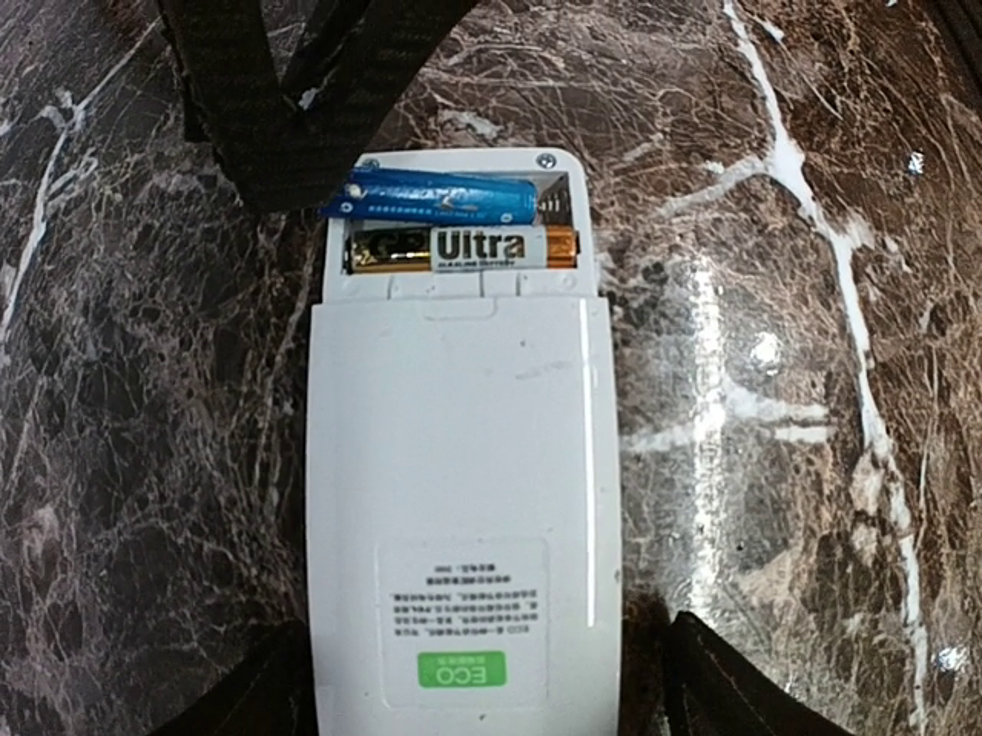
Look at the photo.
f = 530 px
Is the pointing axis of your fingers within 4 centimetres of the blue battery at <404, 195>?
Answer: No.
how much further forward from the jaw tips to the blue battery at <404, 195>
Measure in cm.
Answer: Along where the gripper points, the separation between its tips and the blue battery at <404, 195> is 3.8 centimetres.
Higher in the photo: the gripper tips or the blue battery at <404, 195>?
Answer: The blue battery at <404, 195> is higher in the photo.
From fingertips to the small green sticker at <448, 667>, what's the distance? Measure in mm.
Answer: The small green sticker at <448, 667> lies roughly 16 millimetres from the fingertips.
